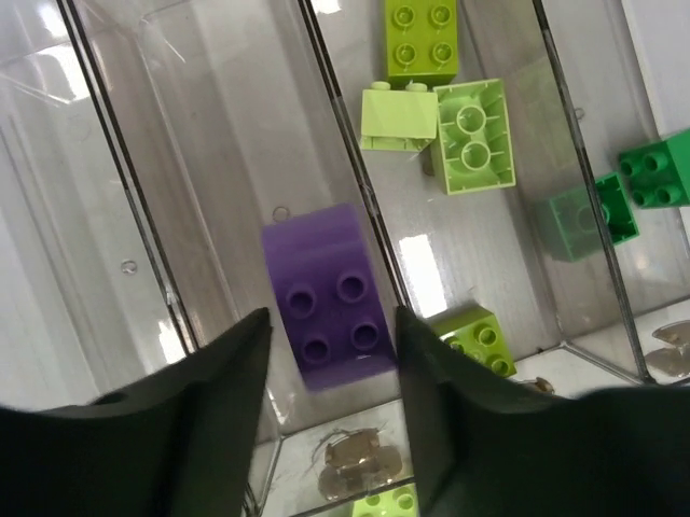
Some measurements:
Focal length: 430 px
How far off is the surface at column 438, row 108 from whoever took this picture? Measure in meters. Its depth is about 0.179 meters.
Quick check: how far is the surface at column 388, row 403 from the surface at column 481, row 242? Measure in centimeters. Around 9.4 centimeters, point to point.
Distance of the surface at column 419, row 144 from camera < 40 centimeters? yes
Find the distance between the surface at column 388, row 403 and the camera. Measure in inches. 8.5 inches, roughly.
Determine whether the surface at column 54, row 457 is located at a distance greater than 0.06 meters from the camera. no
